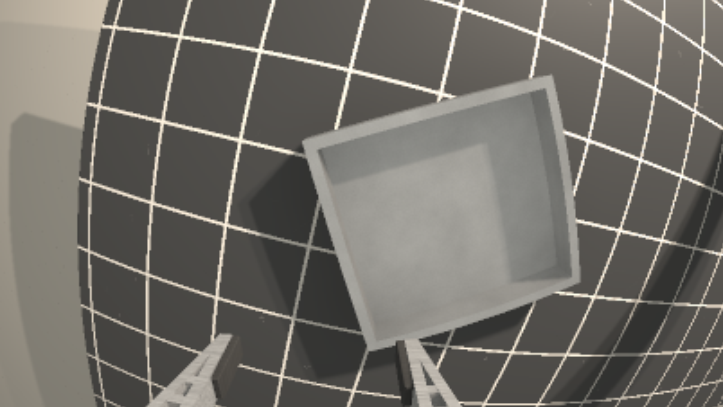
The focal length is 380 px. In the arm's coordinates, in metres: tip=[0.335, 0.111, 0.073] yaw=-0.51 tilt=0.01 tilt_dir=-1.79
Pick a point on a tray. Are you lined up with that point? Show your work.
Tray: pixel (450, 209)
Spot straight below the gripper: (336, 217)
Gap right in the picture: about 0.073 m
Gap up in the picture: about -0.003 m
Picture right, in the arm's axes = (cos(yaw), sin(yaw)) = (cos(-0.51), sin(-0.51)) = (0.873, -0.488)
Picture up, in the arm's axes = (-sin(yaw), cos(yaw)) = (0.488, 0.873)
Move = gap right * picture right + gap up * picture up = 0.073 * (0.873, -0.488) + (-0.003) * (0.488, 0.873) = (0.062, -0.038) m
Target = tip + move = (0.335, 0.111) + (0.062, -0.038) = (0.397, 0.073) m
Length of the move = sqrt(0.062^2 + (-0.038)^2) = 0.073 m
Lined up (within 0.02 m)? 0.073 >= 0.02, so no
